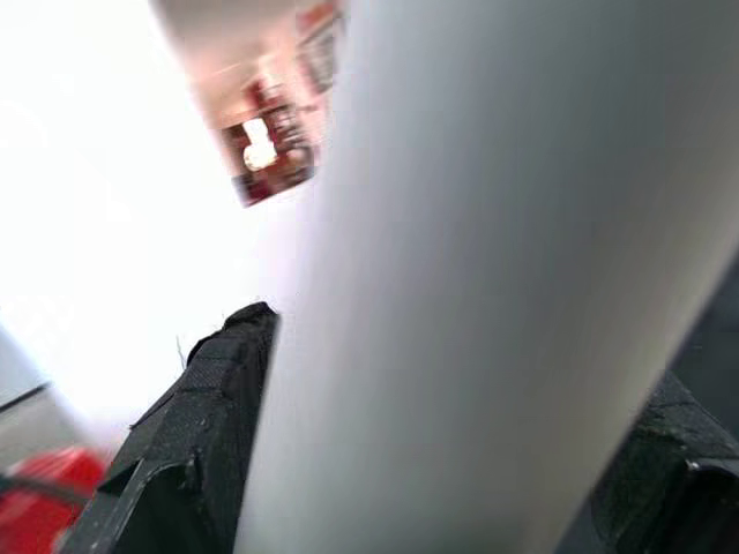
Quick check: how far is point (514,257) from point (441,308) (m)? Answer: 0.008 m
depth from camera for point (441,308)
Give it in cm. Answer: 4.3 cm
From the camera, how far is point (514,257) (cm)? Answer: 4.0 cm
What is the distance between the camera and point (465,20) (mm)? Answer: 35 mm
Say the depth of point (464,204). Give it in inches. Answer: 1.5 in
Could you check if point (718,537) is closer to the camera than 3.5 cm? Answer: No
